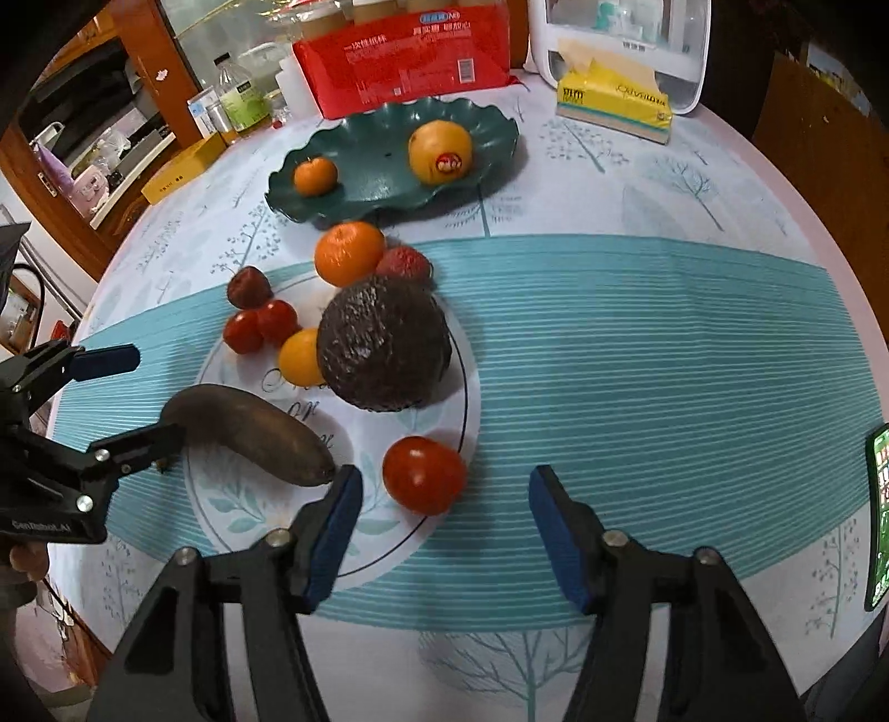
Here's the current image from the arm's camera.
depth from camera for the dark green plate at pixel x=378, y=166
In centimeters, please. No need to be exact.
26

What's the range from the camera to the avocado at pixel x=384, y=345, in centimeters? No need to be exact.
13

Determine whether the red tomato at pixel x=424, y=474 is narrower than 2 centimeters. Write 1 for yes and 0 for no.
0

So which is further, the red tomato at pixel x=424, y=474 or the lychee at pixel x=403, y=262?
lychee

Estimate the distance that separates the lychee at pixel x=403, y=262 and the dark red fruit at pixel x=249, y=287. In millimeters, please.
113

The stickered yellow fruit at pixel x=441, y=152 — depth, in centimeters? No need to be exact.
20

